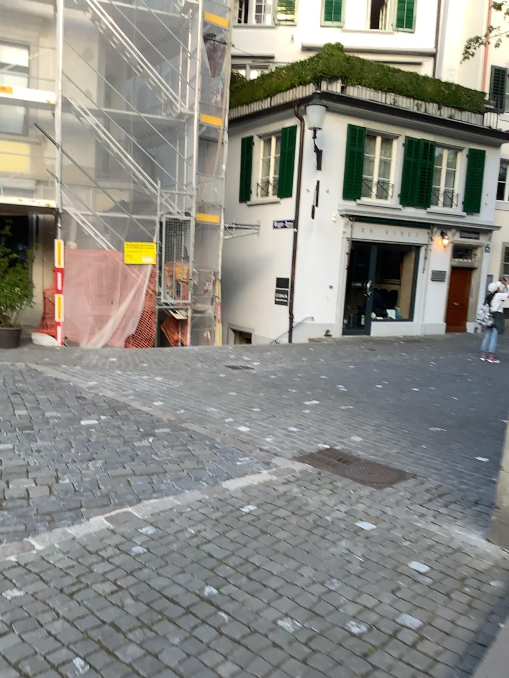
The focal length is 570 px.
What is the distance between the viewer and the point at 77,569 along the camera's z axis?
290cm

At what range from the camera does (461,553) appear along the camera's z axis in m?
3.28

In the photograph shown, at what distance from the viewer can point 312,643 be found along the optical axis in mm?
2371

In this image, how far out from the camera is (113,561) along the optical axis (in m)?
3.01

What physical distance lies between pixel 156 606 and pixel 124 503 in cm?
125

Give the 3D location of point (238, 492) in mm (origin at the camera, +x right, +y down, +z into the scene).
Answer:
(-107, 1163, 4090)

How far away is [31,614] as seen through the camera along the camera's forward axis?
2.48 m

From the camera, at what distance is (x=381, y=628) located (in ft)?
8.23

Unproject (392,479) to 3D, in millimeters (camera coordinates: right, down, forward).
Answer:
(1085, 1156, 4430)

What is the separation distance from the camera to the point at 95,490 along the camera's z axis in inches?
156

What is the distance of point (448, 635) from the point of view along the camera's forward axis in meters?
2.47

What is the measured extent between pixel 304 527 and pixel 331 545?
0.92ft

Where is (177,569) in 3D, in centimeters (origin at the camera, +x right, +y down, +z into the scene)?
(-40, 124, 296)

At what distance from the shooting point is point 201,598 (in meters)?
2.70
